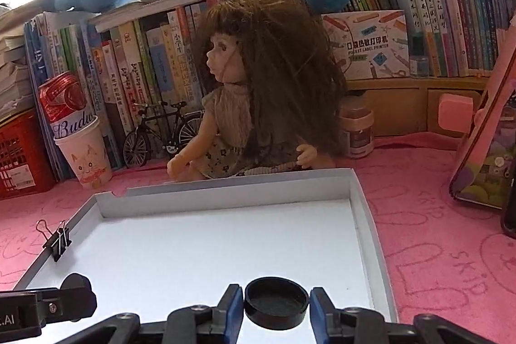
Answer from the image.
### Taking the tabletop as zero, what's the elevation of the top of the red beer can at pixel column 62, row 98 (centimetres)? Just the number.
17.7

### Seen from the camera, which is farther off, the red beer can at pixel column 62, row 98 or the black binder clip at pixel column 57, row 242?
red beer can

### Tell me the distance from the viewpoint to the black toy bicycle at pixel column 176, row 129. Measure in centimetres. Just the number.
49.7

